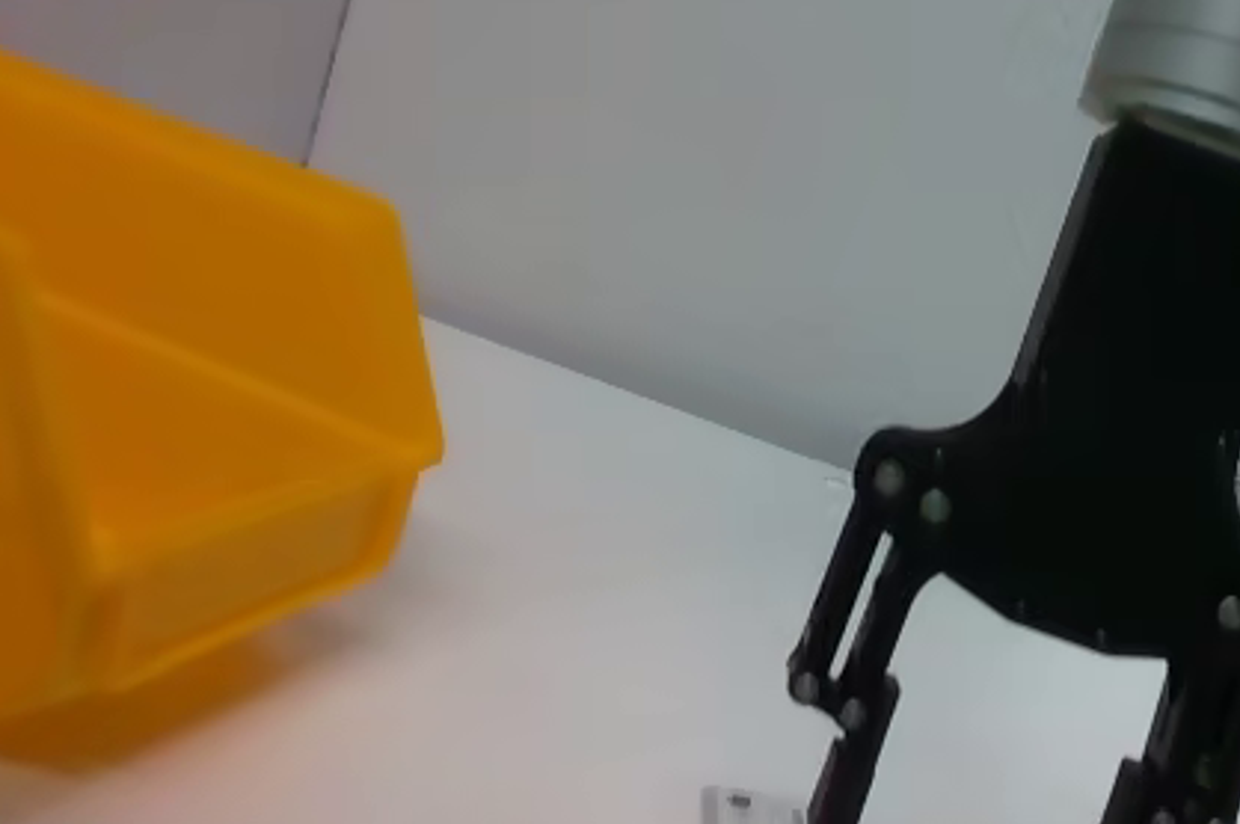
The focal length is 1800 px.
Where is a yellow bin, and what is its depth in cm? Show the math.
Location: (170, 422)
Endpoints: (203, 131), (203, 715)
Apparent span = 715 − 131 = 584 px
Physical span ≈ 16.0 cm
Distance = focal length × physical span ÷ apparent span = 1800 × 16.0 ÷ 584 = 49.3 cm
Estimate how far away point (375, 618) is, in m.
0.530
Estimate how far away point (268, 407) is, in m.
0.501
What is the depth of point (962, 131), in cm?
82.0
